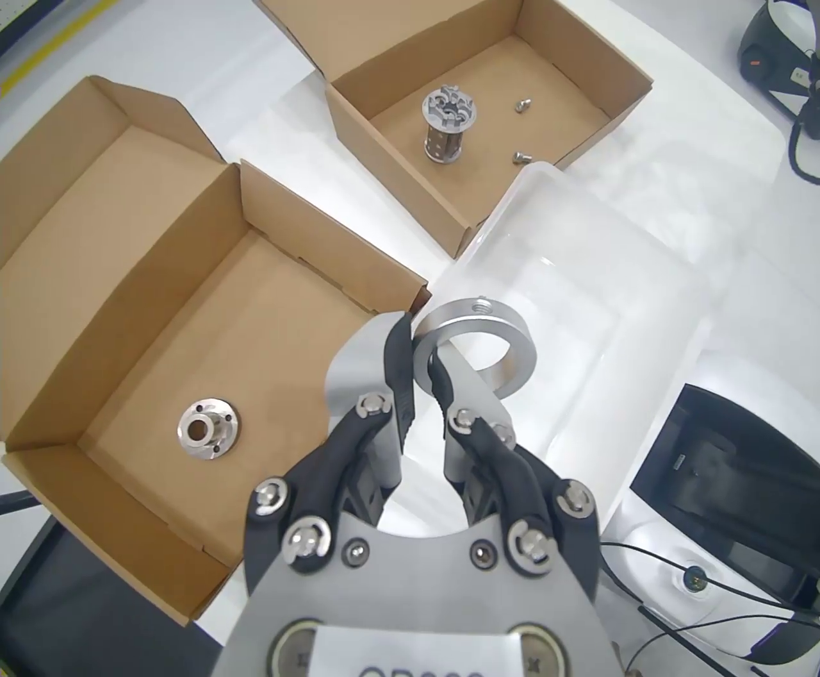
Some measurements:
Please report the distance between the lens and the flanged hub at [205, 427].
29 centimetres
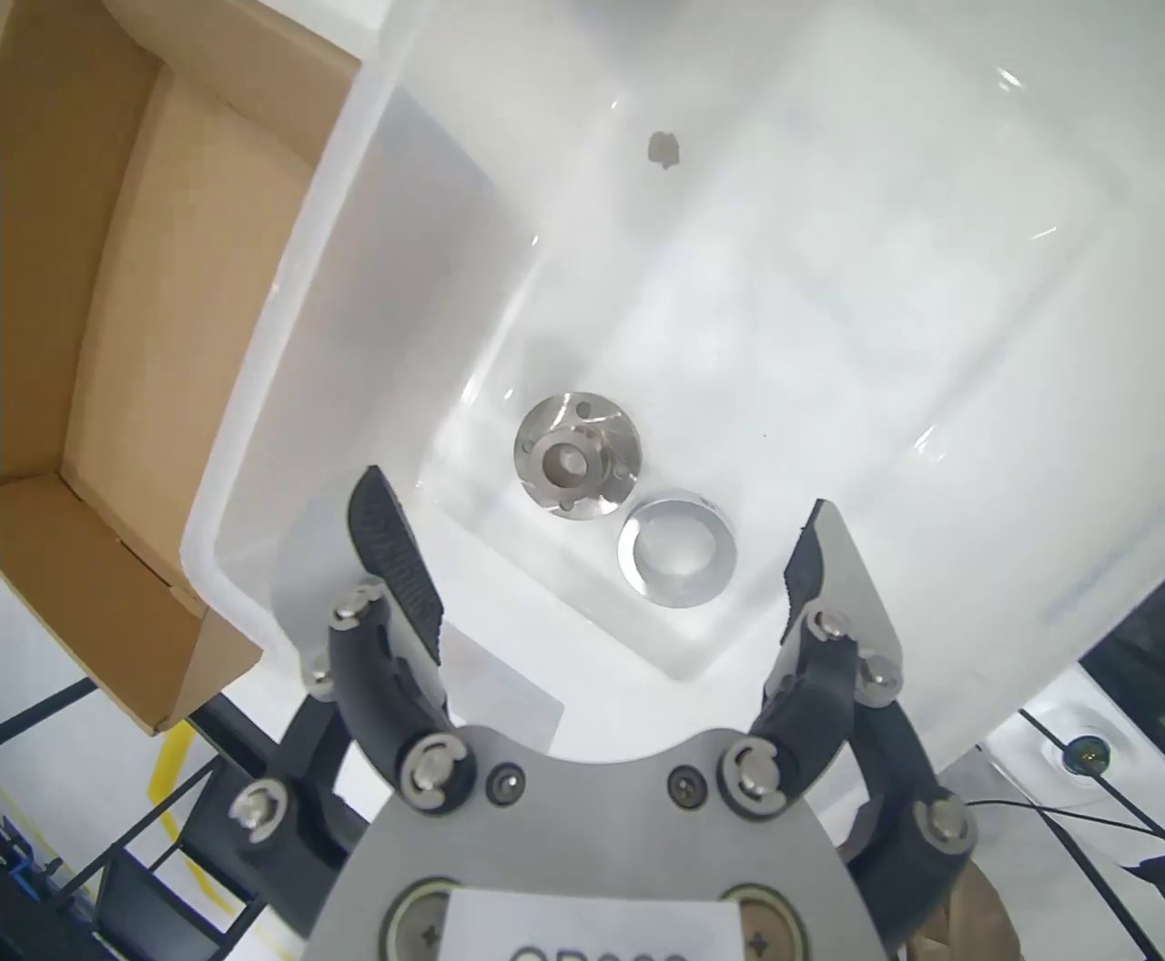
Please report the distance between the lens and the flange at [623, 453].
18 centimetres
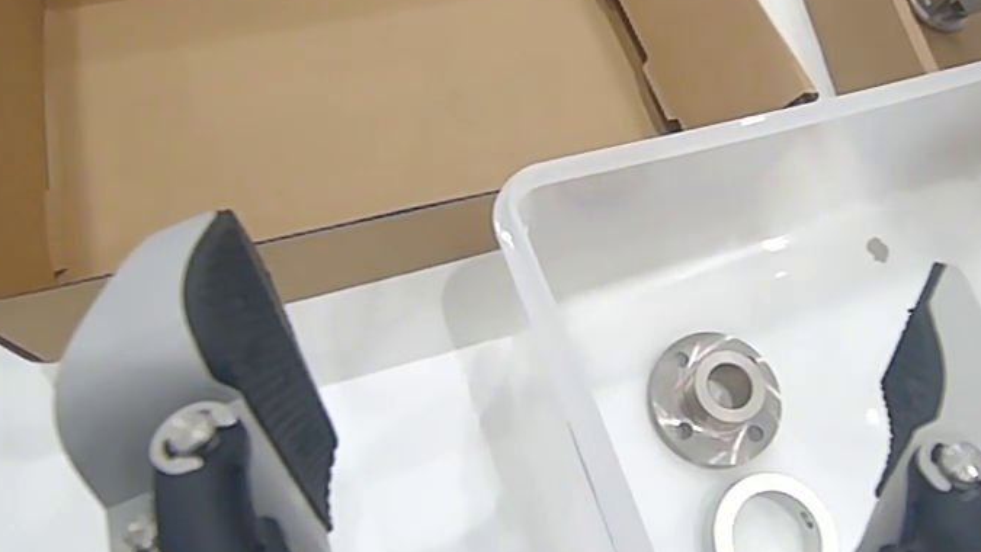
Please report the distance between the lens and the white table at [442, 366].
30 centimetres
